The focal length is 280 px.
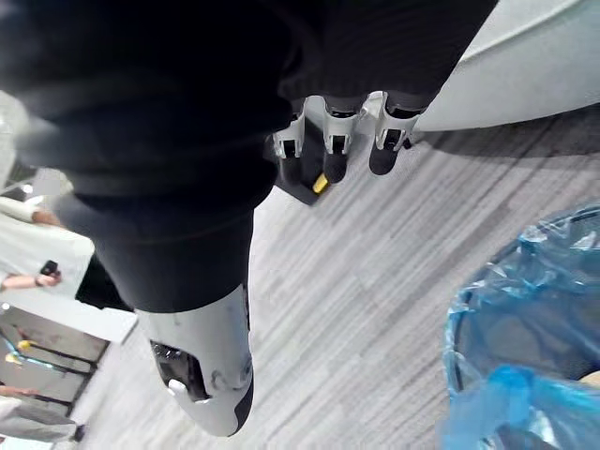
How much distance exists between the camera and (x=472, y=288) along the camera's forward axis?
10.13 inches

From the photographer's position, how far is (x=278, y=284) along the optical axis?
4.085ft

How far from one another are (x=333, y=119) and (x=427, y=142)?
0.919m

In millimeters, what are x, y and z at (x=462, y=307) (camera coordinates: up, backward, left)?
(-66, -259, -156)

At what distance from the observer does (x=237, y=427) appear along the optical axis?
3.64 inches

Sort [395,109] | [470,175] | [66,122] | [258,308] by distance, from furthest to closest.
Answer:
[258,308]
[470,175]
[395,109]
[66,122]

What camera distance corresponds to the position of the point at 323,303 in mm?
894

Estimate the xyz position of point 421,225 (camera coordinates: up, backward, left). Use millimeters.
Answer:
(26, -734, -335)

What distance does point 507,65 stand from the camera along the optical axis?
1.050 ft

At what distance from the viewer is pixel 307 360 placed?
814 millimetres

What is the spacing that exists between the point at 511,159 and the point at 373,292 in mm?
432

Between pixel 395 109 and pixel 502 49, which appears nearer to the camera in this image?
pixel 395 109

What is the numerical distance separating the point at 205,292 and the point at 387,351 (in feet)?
2.104

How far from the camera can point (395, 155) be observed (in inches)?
5.93

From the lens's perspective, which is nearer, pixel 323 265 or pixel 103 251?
pixel 103 251

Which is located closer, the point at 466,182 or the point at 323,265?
the point at 466,182

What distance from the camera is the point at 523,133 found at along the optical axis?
0.626 meters

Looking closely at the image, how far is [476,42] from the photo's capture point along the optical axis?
32.1cm

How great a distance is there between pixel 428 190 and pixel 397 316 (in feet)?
1.204

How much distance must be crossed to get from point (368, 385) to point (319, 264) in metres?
0.498

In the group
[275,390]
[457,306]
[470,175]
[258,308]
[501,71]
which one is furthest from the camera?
[258,308]

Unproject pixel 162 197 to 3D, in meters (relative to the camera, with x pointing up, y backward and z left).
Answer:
(0.007, -0.048, 0.022)

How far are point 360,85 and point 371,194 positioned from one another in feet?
3.253
